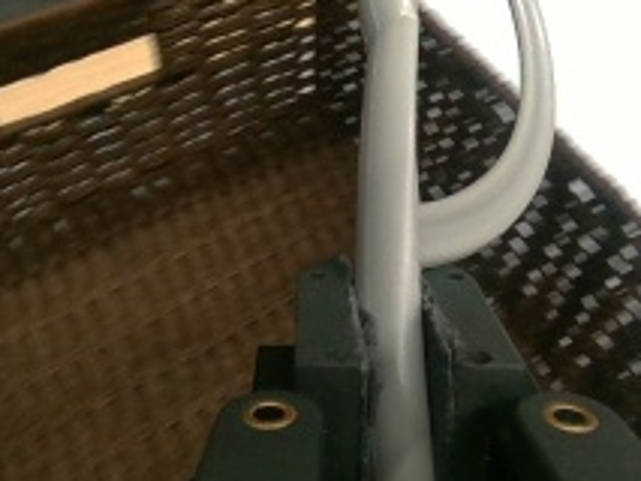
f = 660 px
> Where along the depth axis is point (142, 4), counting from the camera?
roughly 298 mm
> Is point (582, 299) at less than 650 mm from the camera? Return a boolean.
true
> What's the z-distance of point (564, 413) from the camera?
roughly 71 mm
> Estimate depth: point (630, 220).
roughly 228 mm
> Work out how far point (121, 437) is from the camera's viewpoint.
roughly 302 mm
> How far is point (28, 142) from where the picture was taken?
roughly 319 mm
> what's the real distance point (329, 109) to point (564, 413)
roughly 336 mm
